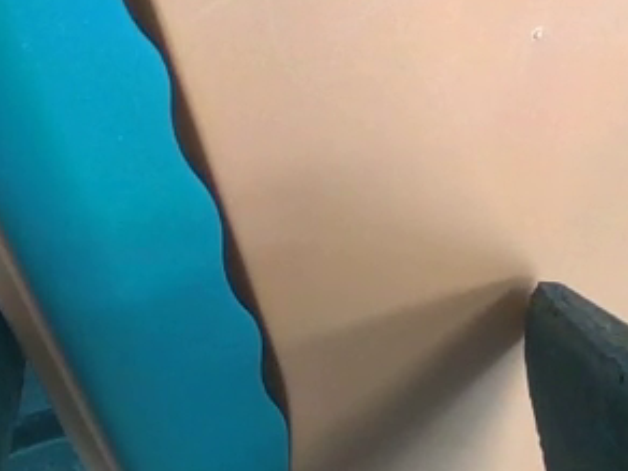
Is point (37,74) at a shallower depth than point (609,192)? Yep.
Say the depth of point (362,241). 12.4 cm.
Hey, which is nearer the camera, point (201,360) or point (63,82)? Point (63,82).
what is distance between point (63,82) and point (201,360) 4.0 cm.
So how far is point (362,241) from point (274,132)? 2.2 cm.
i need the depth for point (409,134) 12.3 cm.
